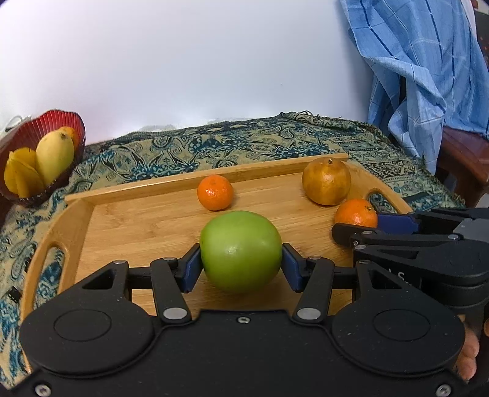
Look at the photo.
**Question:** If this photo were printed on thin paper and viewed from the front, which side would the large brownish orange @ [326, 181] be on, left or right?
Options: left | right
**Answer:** right

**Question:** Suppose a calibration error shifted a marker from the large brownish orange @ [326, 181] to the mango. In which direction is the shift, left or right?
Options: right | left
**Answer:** left

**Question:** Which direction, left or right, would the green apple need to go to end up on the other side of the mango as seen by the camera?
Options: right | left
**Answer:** left

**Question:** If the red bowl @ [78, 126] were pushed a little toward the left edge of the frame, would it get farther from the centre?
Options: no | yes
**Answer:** yes

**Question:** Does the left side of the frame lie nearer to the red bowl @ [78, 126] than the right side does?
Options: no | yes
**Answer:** yes

